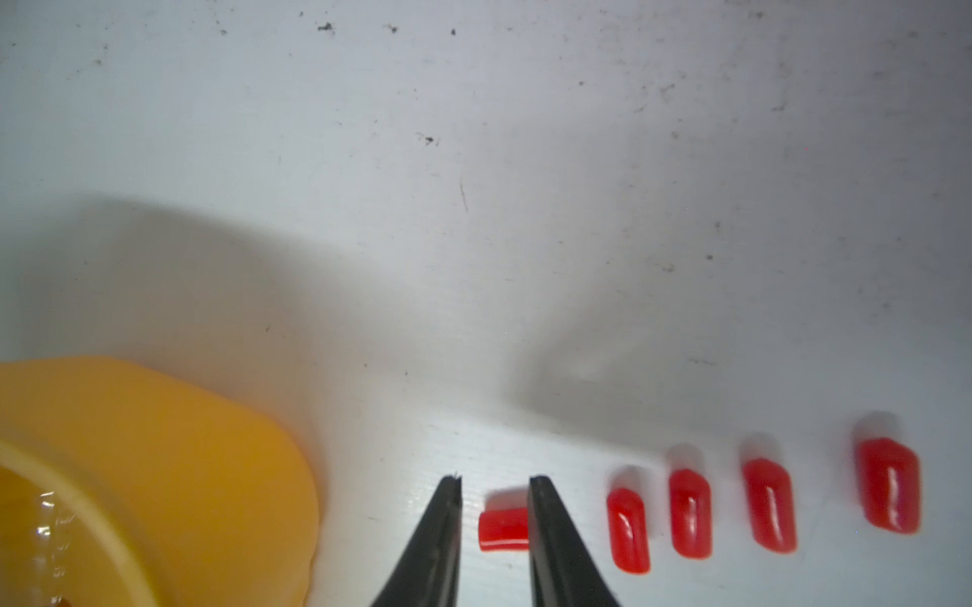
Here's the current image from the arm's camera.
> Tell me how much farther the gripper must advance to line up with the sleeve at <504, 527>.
Around 0.013 meters forward.
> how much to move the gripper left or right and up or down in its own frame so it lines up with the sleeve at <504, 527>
It's 0.006 meters right and 0.034 meters down.
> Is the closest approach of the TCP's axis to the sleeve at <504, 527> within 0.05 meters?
yes
